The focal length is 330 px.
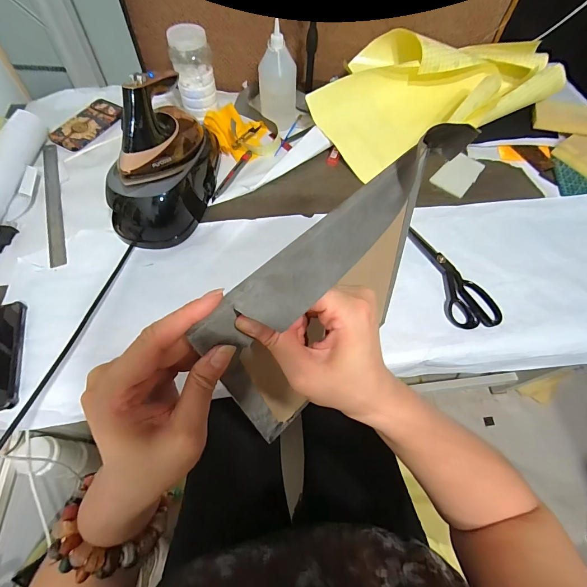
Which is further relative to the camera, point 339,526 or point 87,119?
point 87,119

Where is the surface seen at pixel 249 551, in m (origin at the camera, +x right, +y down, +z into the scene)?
(-0.039, 0.229, 0.290)

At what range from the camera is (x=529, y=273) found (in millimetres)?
559

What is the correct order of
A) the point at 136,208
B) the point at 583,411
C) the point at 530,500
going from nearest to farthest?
the point at 530,500, the point at 136,208, the point at 583,411

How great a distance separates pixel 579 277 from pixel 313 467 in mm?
550

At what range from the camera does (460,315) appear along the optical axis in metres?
0.525

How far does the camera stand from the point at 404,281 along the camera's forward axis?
1.772 feet

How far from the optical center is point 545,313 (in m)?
0.522

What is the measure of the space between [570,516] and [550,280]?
967 millimetres

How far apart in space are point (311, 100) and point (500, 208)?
43.8 centimetres

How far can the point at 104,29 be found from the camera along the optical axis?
0.709 m

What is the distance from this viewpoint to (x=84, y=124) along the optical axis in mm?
718

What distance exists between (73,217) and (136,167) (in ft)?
0.707

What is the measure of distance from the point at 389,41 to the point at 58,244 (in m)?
0.805

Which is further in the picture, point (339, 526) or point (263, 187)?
point (263, 187)

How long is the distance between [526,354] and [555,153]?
1.632 feet

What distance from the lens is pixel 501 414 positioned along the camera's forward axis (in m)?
1.122

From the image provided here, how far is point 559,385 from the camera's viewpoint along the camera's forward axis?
1133mm

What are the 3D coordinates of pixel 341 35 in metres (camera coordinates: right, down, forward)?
(0.111, -0.593, 0.752)

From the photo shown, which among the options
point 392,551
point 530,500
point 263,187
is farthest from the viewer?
point 263,187

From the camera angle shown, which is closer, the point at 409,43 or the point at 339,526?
the point at 339,526

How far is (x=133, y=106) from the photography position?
1.575 feet

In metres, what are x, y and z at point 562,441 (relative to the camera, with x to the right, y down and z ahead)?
(0.902, 0.495, 1.098)
